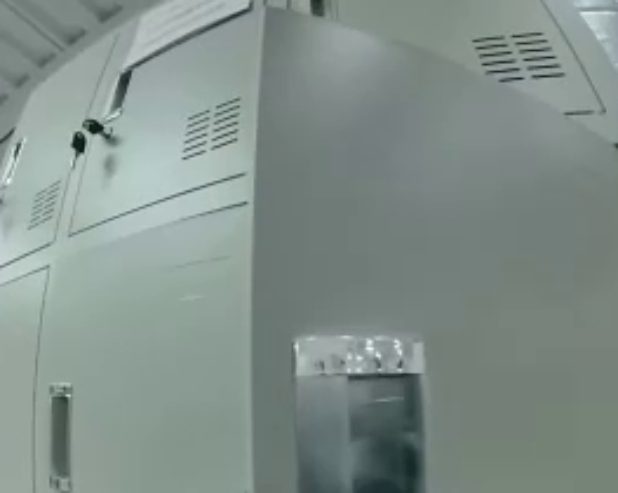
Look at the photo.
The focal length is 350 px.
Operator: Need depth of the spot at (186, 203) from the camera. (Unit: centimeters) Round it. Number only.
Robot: 34
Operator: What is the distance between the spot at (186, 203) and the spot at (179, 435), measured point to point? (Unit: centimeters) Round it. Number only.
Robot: 21
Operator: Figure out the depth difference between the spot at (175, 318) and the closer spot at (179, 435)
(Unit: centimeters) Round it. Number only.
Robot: 4
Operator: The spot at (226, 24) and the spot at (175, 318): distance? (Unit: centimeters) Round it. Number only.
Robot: 39
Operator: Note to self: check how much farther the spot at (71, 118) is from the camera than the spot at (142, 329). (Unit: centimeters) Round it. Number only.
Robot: 23
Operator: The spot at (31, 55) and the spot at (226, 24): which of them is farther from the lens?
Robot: spot at (31, 55)
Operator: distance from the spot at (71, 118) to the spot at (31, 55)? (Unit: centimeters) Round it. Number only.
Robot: 186
